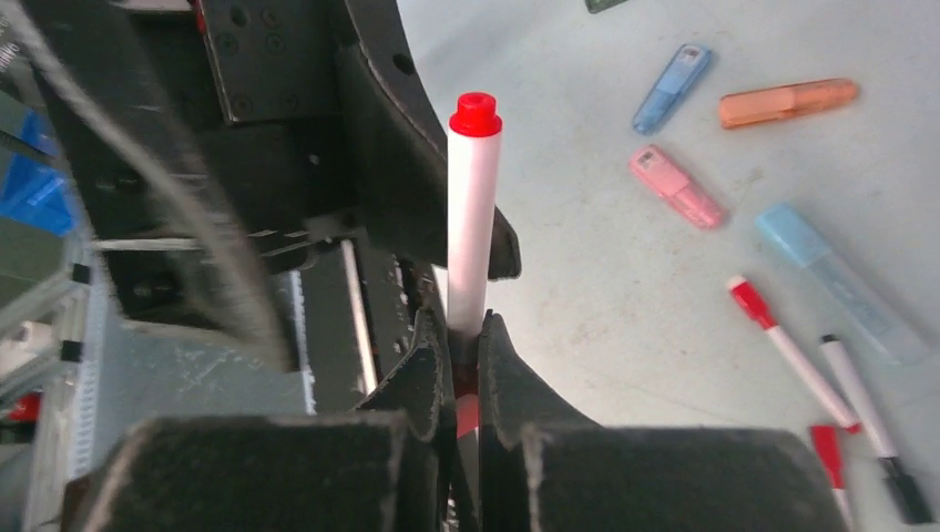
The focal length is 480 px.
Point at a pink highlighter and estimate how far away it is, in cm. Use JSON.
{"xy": [654, 166], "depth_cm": 36.8}
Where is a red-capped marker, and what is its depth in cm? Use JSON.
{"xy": [824, 435], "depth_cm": 27.4}
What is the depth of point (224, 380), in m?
0.513
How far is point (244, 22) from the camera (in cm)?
14.6
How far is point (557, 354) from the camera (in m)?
0.369
